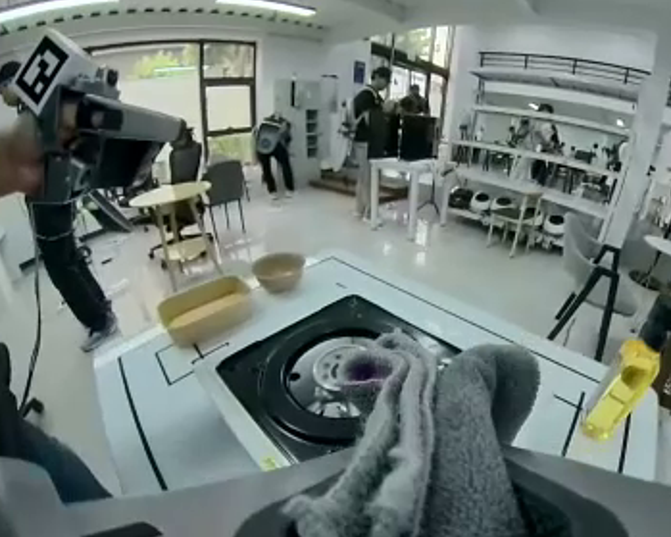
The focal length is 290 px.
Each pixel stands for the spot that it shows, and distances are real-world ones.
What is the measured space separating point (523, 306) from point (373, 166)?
6.779 feet

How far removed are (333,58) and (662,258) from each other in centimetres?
629.4

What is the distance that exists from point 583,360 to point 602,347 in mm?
1200

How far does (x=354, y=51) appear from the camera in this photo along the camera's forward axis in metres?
5.28

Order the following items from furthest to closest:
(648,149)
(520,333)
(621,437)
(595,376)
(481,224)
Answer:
(481,224), (648,149), (520,333), (595,376), (621,437)

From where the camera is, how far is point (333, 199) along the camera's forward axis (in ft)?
15.17

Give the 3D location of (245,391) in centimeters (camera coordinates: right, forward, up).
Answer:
(-10.2, 30.9, -12.8)

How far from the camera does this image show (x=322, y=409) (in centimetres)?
28.6

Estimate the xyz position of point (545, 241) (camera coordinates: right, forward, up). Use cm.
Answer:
(223.1, 261.3, 34.7)

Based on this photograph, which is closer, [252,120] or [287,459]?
[287,459]

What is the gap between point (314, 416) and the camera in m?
0.27

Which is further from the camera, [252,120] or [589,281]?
[252,120]

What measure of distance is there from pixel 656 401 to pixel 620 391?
0.685 feet

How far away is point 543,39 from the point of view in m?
5.31

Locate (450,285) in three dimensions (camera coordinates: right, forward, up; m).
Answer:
(0.919, 2.221, -0.133)

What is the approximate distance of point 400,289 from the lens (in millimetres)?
612

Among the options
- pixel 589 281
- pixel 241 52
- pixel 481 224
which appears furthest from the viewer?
pixel 241 52

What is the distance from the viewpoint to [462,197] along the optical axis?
3.52 meters

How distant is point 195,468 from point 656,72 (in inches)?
157.55

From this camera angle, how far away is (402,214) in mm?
3924

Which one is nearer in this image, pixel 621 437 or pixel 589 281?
pixel 621 437

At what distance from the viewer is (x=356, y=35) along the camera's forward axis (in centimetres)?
442.4

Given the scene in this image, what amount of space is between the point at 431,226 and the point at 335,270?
3.05 metres
